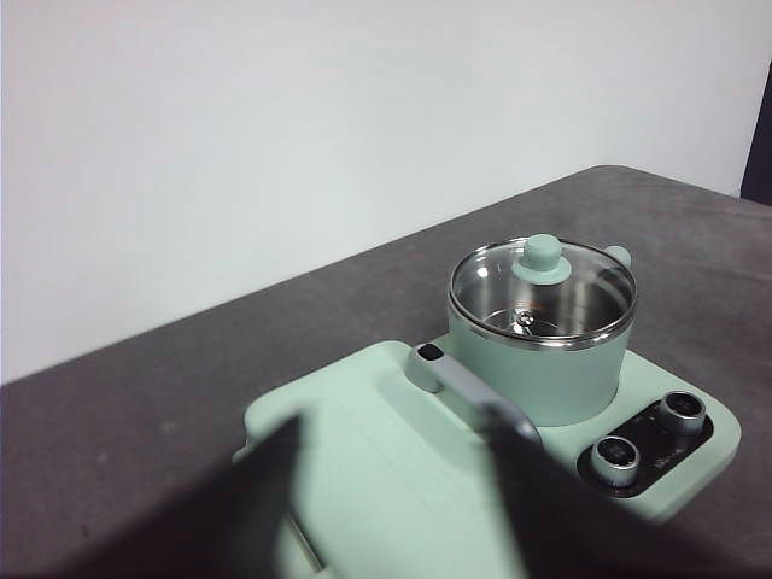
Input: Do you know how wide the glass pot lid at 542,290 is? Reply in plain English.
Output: The physical width of the glass pot lid at 542,290 comes out to 14.3 centimeters.
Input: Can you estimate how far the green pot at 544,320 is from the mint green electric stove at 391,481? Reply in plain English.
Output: The Euclidean distance from the mint green electric stove at 391,481 to the green pot at 544,320 measures 18.4 centimeters.
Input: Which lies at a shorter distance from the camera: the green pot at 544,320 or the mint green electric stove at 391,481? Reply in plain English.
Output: For the green pot at 544,320 versus the mint green electric stove at 391,481, closer to the camera is the mint green electric stove.
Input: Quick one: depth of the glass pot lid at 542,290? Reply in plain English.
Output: In camera coordinates, the glass pot lid at 542,290 has a depth of 45.7 centimeters.
